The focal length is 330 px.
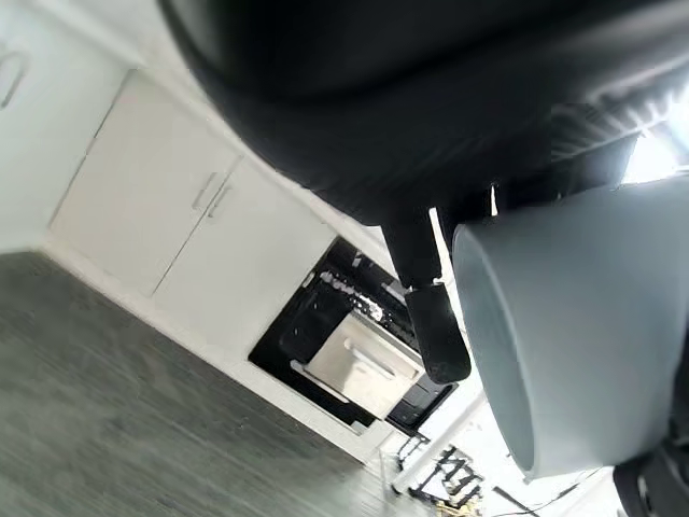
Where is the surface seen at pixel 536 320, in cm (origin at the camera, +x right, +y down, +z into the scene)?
(3.7, 1.0, 6.8)

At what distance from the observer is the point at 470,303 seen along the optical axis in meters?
0.131

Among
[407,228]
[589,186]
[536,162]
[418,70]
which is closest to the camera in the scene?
[418,70]

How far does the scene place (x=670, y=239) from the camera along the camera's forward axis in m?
0.068

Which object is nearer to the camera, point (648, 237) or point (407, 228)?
point (648, 237)

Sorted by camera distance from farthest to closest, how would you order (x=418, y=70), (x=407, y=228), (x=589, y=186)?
(x=407, y=228), (x=589, y=186), (x=418, y=70)

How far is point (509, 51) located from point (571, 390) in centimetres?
6.3

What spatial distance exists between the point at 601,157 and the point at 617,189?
0.011 metres

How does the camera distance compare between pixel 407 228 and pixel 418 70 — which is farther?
pixel 407 228

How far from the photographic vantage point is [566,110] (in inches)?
2.04

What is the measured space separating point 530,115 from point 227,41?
0.148 feet

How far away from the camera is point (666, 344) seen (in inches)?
2.57

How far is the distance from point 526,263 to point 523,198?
0.107ft

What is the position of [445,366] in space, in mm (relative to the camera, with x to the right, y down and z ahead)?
(35, 39, 133)

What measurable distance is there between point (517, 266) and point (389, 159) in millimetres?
39

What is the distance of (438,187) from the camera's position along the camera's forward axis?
7.0 centimetres

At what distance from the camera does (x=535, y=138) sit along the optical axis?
0.058 m

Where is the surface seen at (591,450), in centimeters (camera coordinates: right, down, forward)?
(5.0, 3.9, 7.0)

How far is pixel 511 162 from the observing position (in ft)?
0.210

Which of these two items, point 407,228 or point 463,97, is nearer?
point 463,97

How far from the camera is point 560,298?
0.068 meters

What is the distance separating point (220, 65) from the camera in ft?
0.139
